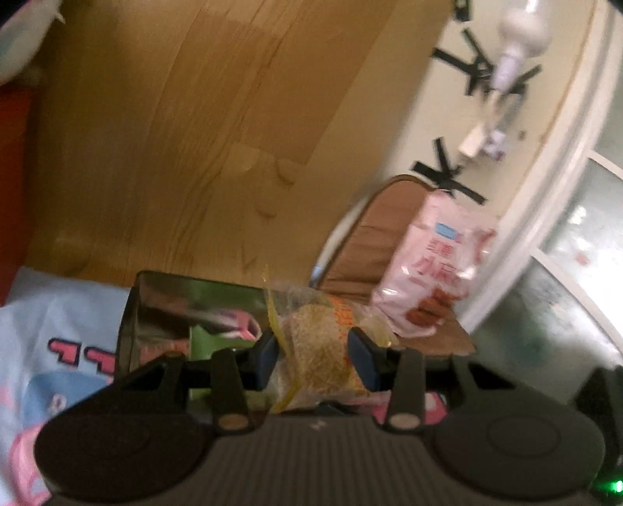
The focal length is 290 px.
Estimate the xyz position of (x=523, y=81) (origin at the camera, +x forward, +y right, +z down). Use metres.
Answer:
(0.333, 0.361, -0.328)

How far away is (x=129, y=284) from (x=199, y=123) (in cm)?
19.0

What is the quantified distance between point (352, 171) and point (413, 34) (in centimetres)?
19.0

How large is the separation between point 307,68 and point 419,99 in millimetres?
164

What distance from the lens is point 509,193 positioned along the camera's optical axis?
1.666 feet

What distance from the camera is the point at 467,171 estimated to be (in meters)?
0.425

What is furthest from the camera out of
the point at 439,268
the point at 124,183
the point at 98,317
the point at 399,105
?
the point at 439,268

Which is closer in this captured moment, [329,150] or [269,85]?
[269,85]

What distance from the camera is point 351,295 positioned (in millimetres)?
456

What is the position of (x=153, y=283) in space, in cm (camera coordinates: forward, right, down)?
(19.9, -12.7, 1.3)

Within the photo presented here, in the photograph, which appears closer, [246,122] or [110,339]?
[110,339]

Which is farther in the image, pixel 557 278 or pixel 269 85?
pixel 557 278

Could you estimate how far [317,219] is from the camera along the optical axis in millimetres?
370

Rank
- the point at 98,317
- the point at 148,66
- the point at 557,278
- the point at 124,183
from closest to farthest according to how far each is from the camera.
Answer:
the point at 148,66 → the point at 98,317 → the point at 124,183 → the point at 557,278

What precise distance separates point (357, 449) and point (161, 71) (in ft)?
0.977

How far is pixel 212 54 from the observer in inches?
7.78

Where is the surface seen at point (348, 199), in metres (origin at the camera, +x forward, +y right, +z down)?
(0.361, 0.039, -0.087)

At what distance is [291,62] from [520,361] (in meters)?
0.656

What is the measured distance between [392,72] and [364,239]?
9.11 inches

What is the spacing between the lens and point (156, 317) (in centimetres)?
18.3

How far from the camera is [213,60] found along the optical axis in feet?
0.663

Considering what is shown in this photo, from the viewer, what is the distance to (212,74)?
0.211 metres

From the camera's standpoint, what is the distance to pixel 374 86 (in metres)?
0.266
